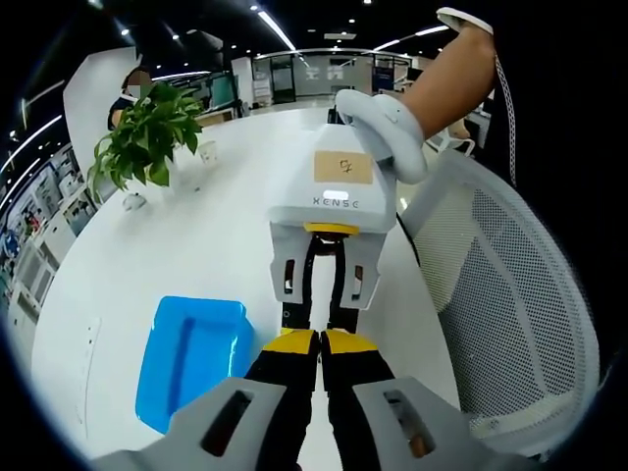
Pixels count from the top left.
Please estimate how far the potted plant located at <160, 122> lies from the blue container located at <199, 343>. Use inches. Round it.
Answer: 19 in.
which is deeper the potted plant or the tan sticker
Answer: The potted plant.
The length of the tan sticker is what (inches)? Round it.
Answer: 1 in.
